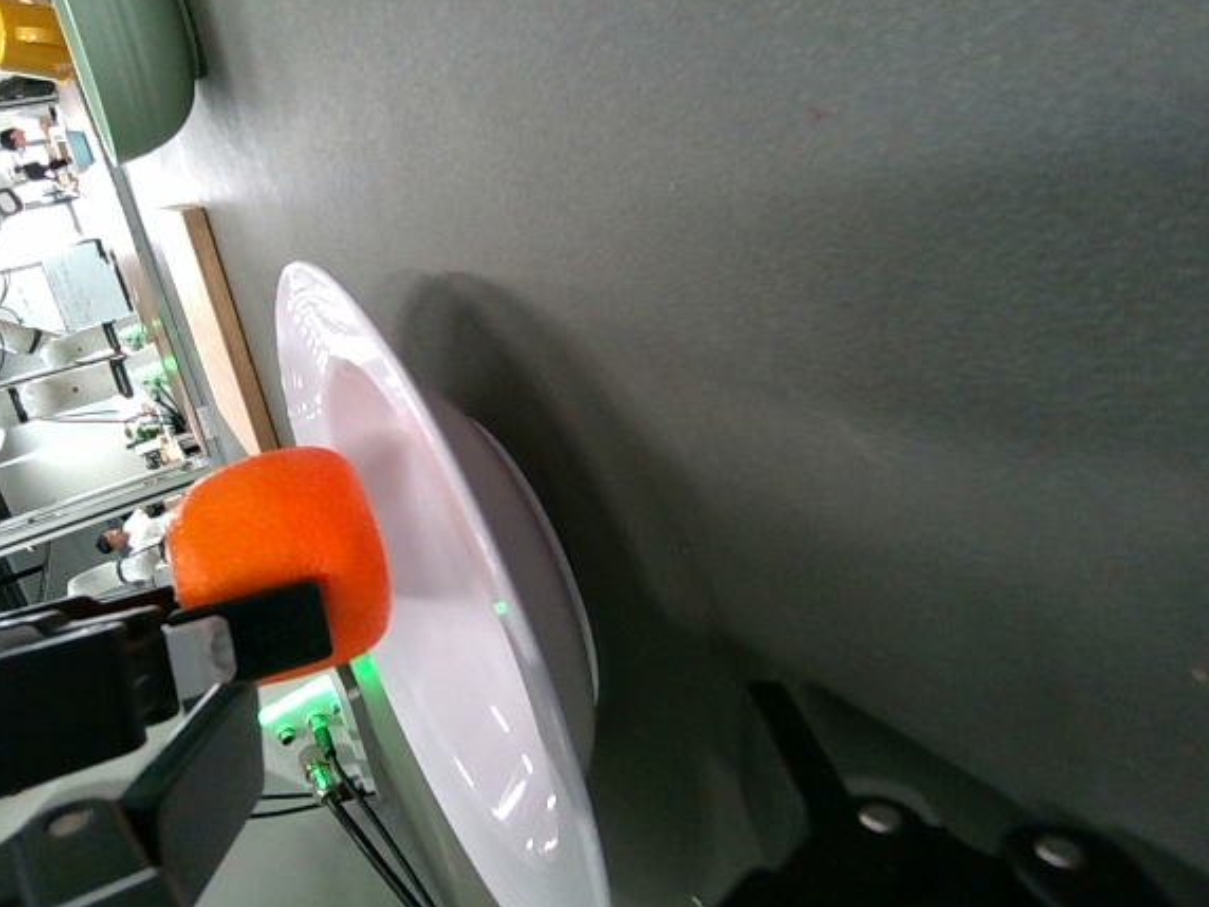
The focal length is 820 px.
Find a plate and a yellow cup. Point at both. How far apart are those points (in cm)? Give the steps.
Plate: pixel (459, 667), depth ~ 29.8 cm
Yellow cup: pixel (17, 36), depth ~ 78.8 cm
Difference across the image ~ 66.6 cm
Depth difference = 78.8 - 29.8 = 49.0 cm
Straight-line distance = sqrt(difference across the image**2 + depth difference**2) = sqrt(66.6**2 + 49.0**2) = 82.7 cm
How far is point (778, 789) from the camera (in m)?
0.122
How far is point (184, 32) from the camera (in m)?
0.425
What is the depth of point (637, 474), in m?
0.170
